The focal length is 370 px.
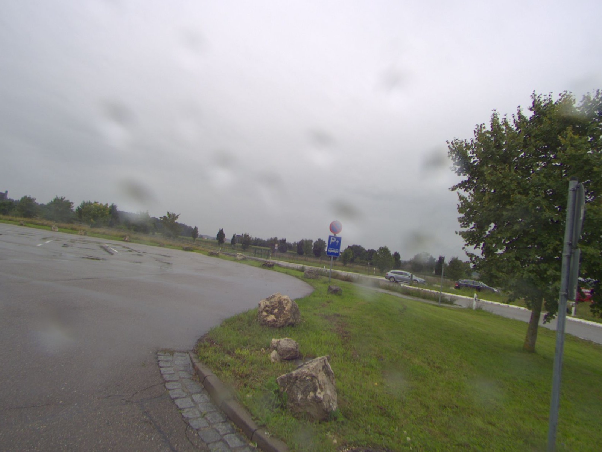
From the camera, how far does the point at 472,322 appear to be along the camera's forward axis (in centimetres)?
1451

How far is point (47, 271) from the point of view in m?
8.87

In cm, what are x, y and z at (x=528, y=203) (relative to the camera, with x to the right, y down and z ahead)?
(433, -40, 732)

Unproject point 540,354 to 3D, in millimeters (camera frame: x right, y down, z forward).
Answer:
(5363, 2790, 8549)

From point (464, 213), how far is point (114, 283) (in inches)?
341

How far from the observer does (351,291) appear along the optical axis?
535 inches

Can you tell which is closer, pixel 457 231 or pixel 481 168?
pixel 481 168

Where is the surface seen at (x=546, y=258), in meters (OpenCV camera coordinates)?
(4.98, 0.65, 7.77)

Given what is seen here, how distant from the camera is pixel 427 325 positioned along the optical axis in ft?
30.6

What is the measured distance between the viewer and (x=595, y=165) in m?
7.15

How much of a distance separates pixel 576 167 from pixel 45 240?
2714 cm

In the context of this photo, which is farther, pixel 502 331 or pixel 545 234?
pixel 502 331

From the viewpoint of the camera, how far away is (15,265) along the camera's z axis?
9252 mm

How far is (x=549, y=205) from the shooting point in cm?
754

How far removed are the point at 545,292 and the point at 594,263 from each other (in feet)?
3.04

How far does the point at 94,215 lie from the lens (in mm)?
75748

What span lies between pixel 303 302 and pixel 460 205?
15.1 feet

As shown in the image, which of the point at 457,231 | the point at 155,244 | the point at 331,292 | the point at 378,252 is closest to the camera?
the point at 457,231

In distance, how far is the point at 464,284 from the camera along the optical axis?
39241 millimetres

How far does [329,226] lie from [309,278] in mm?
2584

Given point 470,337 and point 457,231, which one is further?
point 457,231

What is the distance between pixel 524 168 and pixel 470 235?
2.07m

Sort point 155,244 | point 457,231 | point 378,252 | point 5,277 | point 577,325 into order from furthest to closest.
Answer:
point 378,252 → point 155,244 → point 577,325 → point 457,231 → point 5,277
